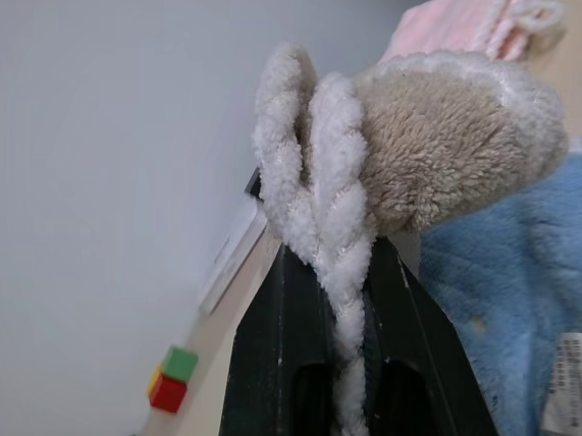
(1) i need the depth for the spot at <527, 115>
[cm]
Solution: Depth: 7 centimeters.
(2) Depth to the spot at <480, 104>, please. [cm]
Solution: Its depth is about 8 centimeters.
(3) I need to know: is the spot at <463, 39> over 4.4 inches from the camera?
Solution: yes
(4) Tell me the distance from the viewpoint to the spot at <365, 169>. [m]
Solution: I'd say 0.08 meters.
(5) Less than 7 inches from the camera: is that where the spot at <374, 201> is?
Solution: yes
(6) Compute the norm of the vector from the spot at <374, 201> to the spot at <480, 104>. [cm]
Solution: My estimate is 3 centimeters.
